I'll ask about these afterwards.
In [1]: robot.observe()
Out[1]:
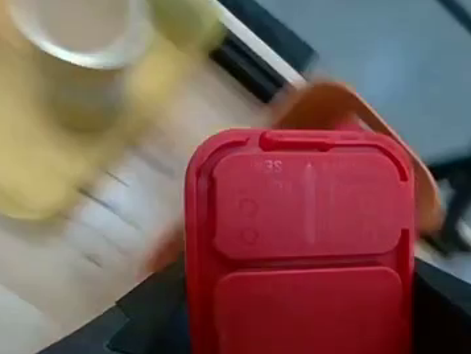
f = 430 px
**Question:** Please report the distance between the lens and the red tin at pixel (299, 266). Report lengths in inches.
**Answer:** 3.1 inches

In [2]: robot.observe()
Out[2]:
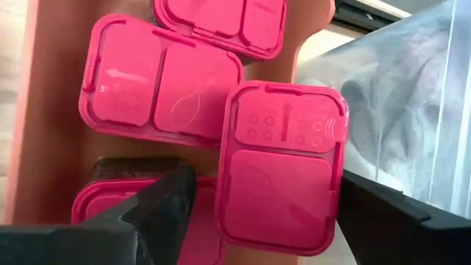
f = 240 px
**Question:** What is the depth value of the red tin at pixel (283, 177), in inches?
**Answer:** 3.4 inches

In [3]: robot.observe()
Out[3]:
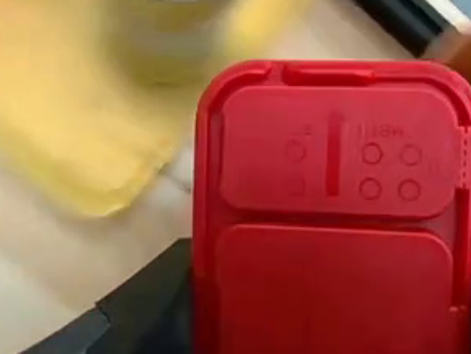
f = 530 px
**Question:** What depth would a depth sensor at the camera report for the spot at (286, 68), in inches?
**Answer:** 3.4 inches

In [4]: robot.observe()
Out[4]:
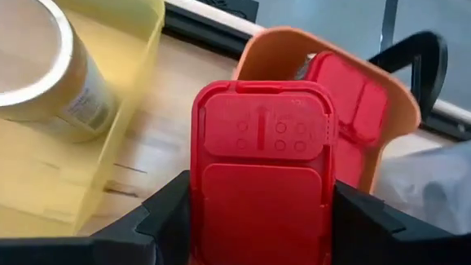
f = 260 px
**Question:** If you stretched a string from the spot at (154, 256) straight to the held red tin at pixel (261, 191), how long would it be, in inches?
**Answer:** 1.4 inches

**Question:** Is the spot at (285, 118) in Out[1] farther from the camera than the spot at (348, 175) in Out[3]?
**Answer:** yes

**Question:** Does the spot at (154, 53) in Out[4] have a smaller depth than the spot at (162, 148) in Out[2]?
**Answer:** no

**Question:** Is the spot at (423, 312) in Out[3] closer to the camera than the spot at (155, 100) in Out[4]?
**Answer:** yes

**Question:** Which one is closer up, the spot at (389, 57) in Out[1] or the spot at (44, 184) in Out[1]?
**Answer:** the spot at (44, 184) in Out[1]

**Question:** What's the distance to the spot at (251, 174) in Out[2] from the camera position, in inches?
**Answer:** 3.4 inches

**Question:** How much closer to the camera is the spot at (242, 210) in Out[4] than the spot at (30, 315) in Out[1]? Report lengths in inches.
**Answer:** 8.1 inches

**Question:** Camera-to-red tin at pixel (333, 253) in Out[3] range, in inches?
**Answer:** 3.2 inches

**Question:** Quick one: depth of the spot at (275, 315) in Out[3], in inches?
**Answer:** 3.3 inches

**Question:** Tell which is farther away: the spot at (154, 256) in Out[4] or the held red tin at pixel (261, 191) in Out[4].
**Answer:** the held red tin at pixel (261, 191) in Out[4]

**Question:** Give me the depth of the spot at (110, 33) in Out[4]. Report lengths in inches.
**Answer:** 9.2 inches

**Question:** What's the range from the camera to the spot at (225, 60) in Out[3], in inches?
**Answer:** 11.5 inches

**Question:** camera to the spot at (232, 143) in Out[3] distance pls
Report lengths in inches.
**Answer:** 3.4 inches

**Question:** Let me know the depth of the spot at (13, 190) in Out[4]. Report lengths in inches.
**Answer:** 7.8 inches

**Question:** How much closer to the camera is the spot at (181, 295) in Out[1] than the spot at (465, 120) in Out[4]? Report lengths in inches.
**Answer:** 8.6 inches

